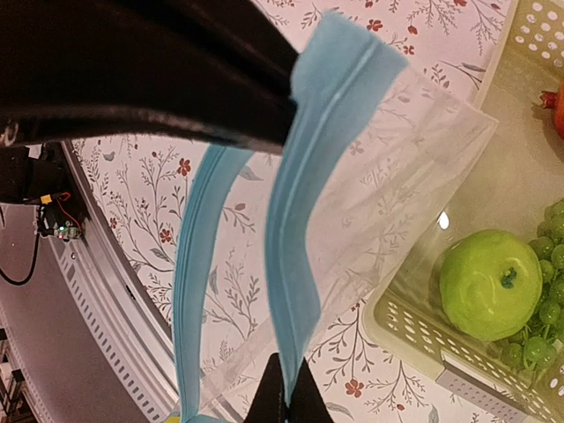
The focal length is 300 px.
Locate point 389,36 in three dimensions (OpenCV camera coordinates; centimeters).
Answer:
(10.5, -17.0, 25.0)

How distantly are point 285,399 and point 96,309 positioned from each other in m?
0.382

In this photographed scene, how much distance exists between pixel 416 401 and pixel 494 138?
242mm

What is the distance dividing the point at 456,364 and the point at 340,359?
11.0 cm

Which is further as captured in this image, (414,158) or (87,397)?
(87,397)

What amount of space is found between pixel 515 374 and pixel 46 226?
0.618 metres

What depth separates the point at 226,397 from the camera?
270 millimetres

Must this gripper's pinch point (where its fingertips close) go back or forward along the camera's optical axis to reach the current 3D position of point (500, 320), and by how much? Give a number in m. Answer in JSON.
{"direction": "forward", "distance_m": 0.050}

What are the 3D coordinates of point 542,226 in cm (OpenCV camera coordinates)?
(22.1, 1.4, 19.0)

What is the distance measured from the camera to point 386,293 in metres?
0.229

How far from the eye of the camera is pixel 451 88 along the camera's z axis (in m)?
0.229

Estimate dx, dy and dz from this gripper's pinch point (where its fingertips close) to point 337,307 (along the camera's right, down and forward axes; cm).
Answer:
(4.5, 3.2, 15.3)

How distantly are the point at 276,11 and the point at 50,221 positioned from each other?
43.8cm

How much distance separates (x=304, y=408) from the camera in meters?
0.061

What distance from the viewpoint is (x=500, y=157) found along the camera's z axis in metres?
0.210

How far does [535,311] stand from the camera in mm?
168

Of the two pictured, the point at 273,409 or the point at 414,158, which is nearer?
the point at 273,409

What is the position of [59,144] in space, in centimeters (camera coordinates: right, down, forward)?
(-37.8, -11.1, 40.3)

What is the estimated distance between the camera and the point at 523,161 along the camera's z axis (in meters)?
0.202

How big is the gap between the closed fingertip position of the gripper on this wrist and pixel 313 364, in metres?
0.179

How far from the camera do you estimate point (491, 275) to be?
14.8cm

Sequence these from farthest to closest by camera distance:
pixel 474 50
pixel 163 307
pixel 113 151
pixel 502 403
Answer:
pixel 113 151 → pixel 163 307 → pixel 474 50 → pixel 502 403

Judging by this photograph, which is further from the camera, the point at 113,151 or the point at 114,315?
the point at 113,151

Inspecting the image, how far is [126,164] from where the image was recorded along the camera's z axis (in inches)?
13.41

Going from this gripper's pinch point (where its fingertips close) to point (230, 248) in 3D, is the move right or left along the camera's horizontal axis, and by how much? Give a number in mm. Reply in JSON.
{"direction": "left", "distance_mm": 52}

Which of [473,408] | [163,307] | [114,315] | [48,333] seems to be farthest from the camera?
[48,333]

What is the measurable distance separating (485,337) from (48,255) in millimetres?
573
